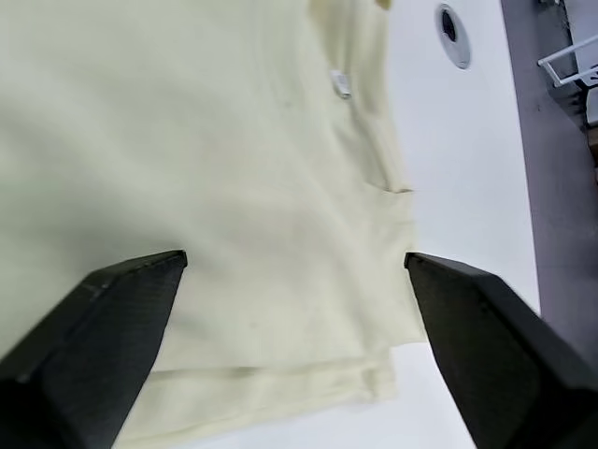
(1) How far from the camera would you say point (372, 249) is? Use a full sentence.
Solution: Point (372, 249) appears at a camera distance of 185 millimetres.
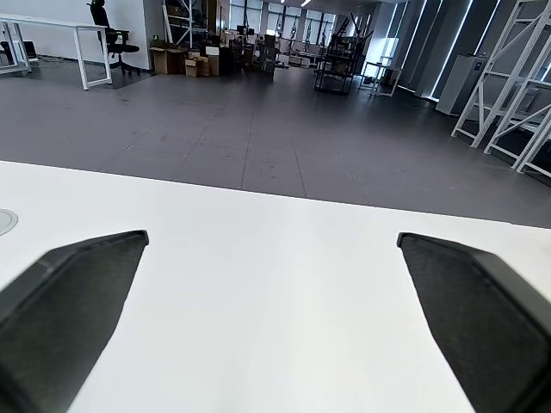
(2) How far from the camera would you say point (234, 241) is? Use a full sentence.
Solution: Point (234, 241) appears at a camera distance of 323 millimetres.
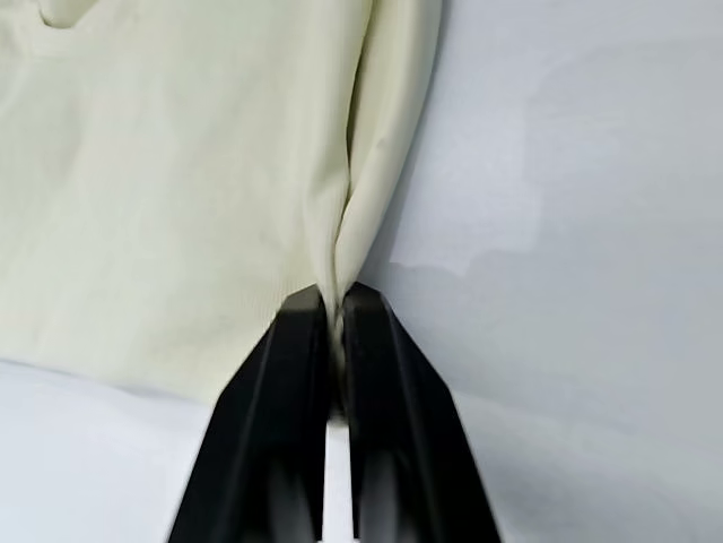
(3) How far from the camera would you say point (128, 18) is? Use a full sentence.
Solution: Point (128, 18) appears at a camera distance of 151 millimetres.
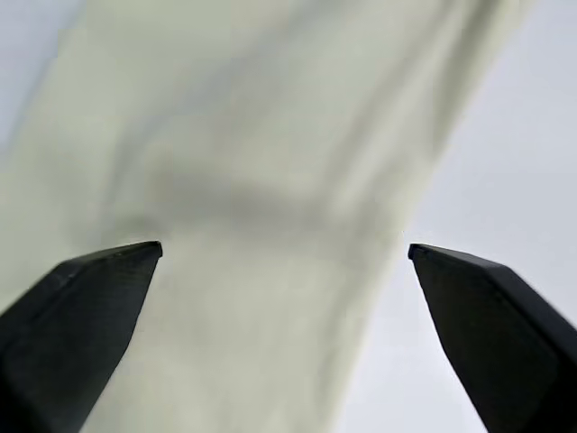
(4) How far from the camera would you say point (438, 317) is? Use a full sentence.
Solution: Point (438, 317) appears at a camera distance of 83 millimetres.
